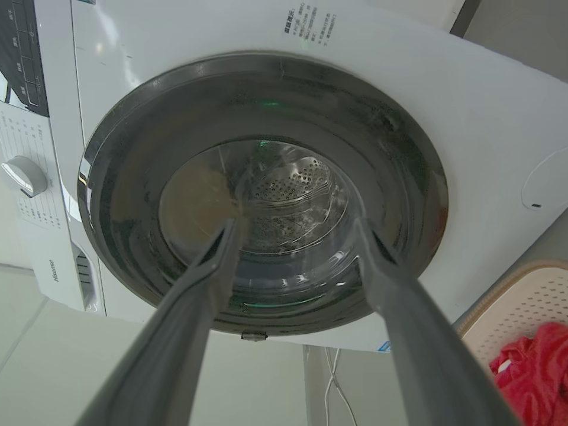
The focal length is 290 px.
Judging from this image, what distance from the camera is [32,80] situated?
32.8 centimetres

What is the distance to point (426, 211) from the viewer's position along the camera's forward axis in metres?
0.375

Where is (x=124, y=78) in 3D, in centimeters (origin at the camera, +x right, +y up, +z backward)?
(-17.5, 14.7, -31.9)

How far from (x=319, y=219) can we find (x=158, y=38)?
329 millimetres

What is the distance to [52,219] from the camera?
44.2 centimetres

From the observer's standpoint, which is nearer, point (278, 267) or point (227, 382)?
point (278, 267)

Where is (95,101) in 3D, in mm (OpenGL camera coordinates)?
(-217, 128, -335)

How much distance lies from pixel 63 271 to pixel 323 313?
1.518 feet

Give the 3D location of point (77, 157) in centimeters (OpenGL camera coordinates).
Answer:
(-26.8, 7.3, -37.9)

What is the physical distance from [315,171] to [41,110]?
13.97 inches

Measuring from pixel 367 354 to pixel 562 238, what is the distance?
2.425 feet

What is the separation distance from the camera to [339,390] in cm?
114.8

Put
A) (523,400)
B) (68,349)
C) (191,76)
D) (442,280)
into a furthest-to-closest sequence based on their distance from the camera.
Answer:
1. (68,349)
2. (442,280)
3. (523,400)
4. (191,76)

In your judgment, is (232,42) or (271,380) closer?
(232,42)

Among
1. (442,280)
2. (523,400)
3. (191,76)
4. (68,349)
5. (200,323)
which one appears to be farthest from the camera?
(68,349)

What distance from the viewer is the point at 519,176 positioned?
394 mm

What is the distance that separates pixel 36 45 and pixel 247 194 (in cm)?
30.0

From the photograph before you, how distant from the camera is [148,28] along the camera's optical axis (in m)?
0.289

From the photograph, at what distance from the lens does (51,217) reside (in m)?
0.440

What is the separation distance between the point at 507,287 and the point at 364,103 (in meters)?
0.331

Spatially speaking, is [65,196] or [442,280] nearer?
[65,196]

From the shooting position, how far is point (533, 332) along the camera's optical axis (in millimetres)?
438

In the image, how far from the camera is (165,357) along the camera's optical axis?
0.066 m
